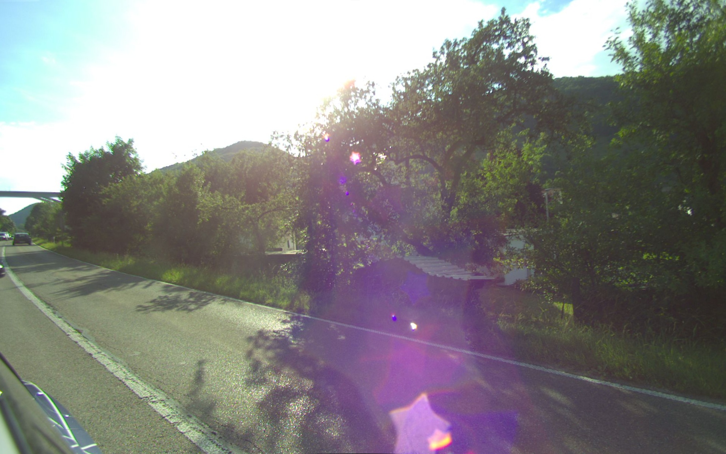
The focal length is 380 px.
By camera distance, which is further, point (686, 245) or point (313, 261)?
point (313, 261)

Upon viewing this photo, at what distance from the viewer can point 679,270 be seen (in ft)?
14.4

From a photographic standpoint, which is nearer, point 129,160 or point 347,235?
point 347,235

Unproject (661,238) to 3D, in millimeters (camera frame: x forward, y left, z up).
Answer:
(4970, -4005, -160)

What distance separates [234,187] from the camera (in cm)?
2262

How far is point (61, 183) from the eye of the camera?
91.4ft

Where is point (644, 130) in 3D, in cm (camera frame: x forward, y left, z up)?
(563, -428, 139)

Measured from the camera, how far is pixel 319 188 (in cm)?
940

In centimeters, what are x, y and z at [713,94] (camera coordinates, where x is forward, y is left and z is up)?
(423, -399, 142)

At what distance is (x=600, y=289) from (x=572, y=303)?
7520mm

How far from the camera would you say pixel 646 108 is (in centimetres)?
523

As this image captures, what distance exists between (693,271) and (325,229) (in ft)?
23.1

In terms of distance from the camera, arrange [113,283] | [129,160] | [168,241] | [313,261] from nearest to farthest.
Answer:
[313,261], [113,283], [168,241], [129,160]

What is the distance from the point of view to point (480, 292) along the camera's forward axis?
8.54m

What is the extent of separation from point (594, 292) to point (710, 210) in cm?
213

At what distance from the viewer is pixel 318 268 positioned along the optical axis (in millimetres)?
10363

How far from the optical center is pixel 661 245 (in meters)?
5.24

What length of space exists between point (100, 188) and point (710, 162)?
3568cm

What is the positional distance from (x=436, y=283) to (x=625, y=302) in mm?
3490

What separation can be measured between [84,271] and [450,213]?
46.3 ft

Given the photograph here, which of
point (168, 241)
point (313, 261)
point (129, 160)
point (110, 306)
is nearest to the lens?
point (110, 306)

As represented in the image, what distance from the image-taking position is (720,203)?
14.9 ft

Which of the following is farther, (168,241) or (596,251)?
(168,241)
